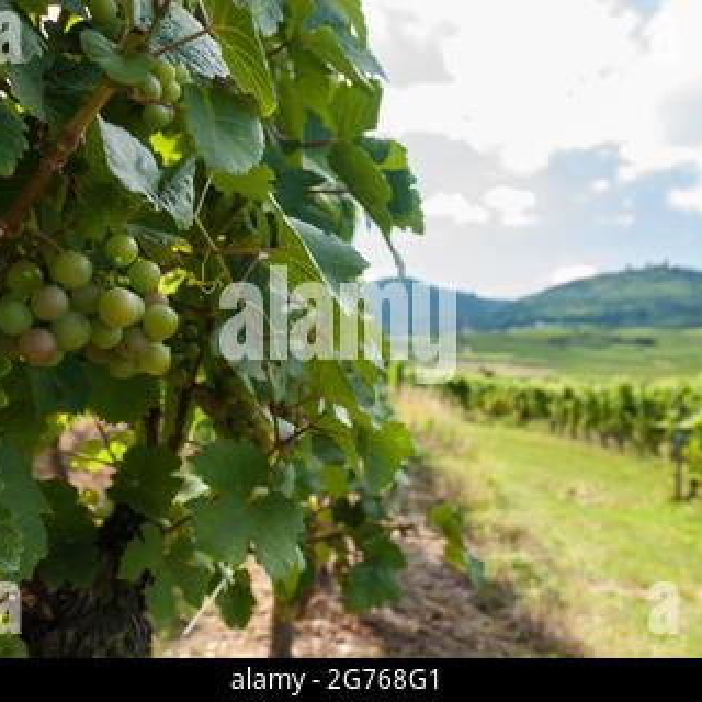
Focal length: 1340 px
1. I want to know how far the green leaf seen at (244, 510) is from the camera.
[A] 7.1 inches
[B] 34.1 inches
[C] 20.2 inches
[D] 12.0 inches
[B]
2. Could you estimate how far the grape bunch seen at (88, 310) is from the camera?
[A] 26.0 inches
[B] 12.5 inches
[A]
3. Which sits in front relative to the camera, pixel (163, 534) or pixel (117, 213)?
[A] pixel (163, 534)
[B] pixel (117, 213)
[B]
